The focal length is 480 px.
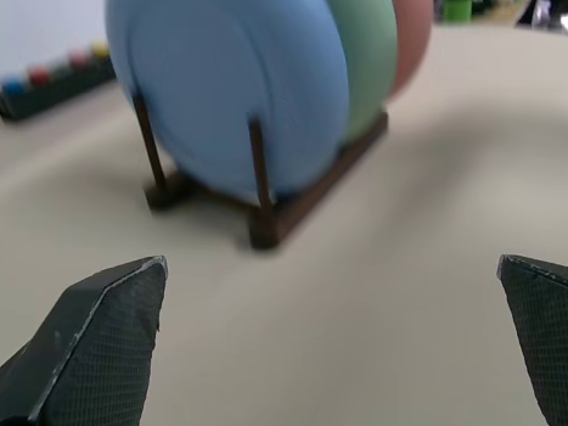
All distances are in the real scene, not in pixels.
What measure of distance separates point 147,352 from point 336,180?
31.2 centimetres

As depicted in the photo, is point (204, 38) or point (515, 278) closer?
point (515, 278)

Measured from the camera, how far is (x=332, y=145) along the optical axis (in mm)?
304

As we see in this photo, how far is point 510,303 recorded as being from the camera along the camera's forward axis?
0.097 metres

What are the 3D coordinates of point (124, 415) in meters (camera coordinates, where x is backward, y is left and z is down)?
(-0.076, 0.026, 0.033)

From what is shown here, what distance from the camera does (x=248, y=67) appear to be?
277 mm

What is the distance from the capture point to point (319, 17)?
10.23 inches

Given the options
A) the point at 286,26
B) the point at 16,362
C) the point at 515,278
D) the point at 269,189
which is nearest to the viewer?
the point at 16,362

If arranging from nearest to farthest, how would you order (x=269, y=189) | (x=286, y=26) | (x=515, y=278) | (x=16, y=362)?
(x=16, y=362) < (x=515, y=278) < (x=286, y=26) < (x=269, y=189)

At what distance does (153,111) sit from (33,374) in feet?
1.015

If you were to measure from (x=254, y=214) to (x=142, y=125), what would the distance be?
10.5cm

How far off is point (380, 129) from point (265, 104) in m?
0.192

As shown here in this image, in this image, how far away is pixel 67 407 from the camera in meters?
0.060

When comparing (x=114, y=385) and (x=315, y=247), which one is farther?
(x=315, y=247)

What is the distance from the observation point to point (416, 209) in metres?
0.358

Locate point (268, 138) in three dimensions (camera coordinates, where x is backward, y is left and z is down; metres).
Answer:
(-0.299, 0.010, -0.046)

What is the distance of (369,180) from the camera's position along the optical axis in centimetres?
39.7

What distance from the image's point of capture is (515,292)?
0.309ft

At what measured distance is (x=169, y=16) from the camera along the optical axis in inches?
11.41

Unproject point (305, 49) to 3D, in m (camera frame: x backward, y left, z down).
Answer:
(-0.262, -0.012, -0.088)

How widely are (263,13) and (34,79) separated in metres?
0.412

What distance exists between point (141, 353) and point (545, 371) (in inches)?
2.83
